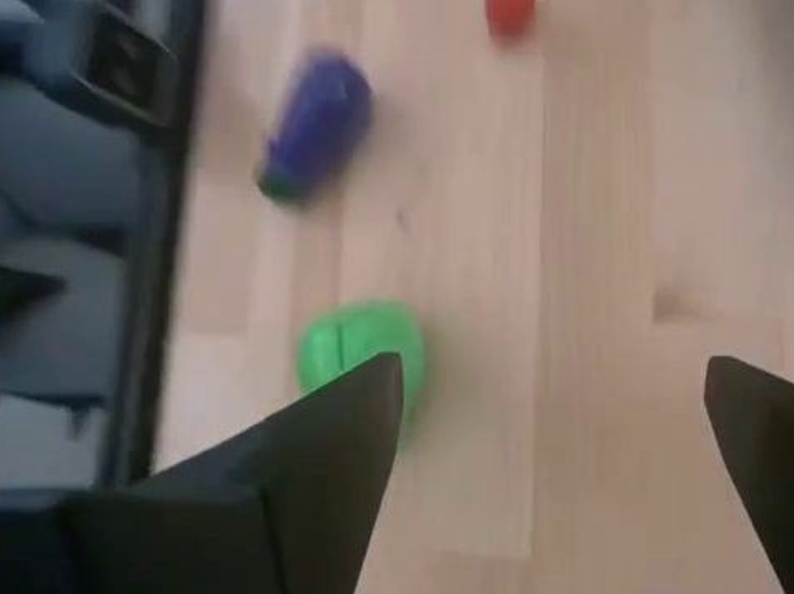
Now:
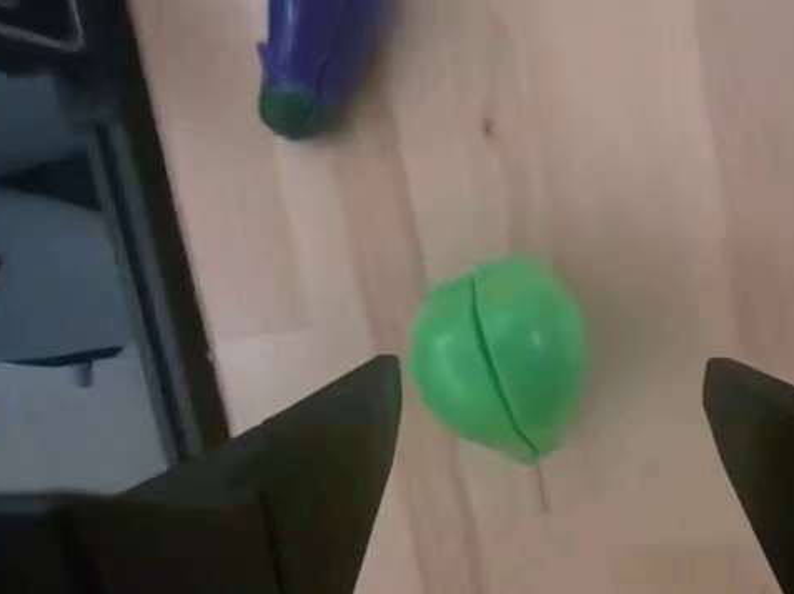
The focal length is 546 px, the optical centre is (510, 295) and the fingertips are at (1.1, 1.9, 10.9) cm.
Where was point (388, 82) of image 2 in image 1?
[346, 175]
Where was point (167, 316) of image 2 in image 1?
[146, 312]
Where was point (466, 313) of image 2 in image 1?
[337, 324]
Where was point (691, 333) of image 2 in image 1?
[503, 387]
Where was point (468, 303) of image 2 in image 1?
[341, 319]
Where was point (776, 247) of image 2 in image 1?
[569, 331]
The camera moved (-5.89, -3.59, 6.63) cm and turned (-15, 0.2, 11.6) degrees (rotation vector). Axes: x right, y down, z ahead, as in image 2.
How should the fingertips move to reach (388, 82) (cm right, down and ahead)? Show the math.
Match in image 1: (346, 175)
Lens distortion: small
Corrected for the turn = (346, 175) rotated by (15, -0.2, -11.6) degrees = (291, 54)
Parallax in x = 291 - 388 = -97 px
Pixels from centre = 291 - 510 = -219 px
Depth = (focal length * move right - pixels from centre * move ahead) / parallax = (546 * (-5.89) - (-219) * 6.63) / (-97) = (-3215.94 - (-1451.97)) / (-97) = -1763.97 / (-97) = 18.2 cm
Right of the camera = (x - centre x) * depth / focal length = (388 - 510) * 18.2 / 546 = -4.1 cm
Down from the camera = (y - centre y) * depth / focal length = (82 - 295) * 18.2 / 546 = -7.1 cm
From the fingertips = (right, down, depth) - fingertips = (-4.1, -7.1, 18.2) - (1.1, 1.9, 10.9) = (-5.2, -9.0, 7.3) cm
Would closing now pinch that exact spot? no
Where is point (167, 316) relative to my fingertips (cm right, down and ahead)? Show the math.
Match in image 1: (146, 312)
Lens distortion: small
Corrected for the turn = (146, 312) rotated by (15, -0.2, -11.6) degrees = (137, 243)
Parallax in y = 243 - 316 = -73 px
Pixels from centre = 243 - 295 = -52 px
Depth = (focal length * move down - pixels from centre * move ahead) / parallax = (546 * (-3.59) - (-52) * 6.63) / (-73) = (-1960.14 - (-344.76)) / (-73) = -1615.38 / (-73) = 22.1 cm
Right of the camera: about -14.0 cm
Down from the camera: about 0.9 cm
From the fingertips = (right, down, depth) - fingertips = (-14.0, 0.9, 22.1) - (1.1, 1.9, 10.9) = (-15.1, -1.0, 11.2) cm
Would closing now pinch that exact spot? no
